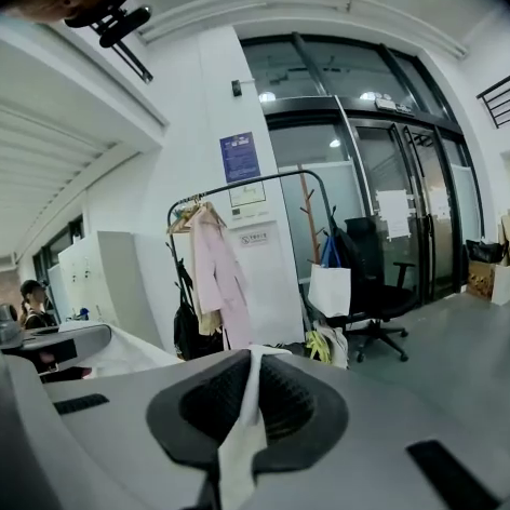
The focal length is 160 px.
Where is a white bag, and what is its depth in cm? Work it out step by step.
Position in the image: (330, 291)
Endpoints: (327, 317), (332, 268)
Apparent size = √((332 - 327)² + (317 - 268)²) = 49 px
Physical size ≈ 28.3 cm
Depth = focal length · physical size / apparent size = 160 · 28.3 / 49 = 92.4 cm
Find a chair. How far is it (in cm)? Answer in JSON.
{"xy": [378, 293], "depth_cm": 131.4}
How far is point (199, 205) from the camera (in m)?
1.00
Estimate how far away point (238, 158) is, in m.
1.29
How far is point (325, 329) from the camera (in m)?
0.99
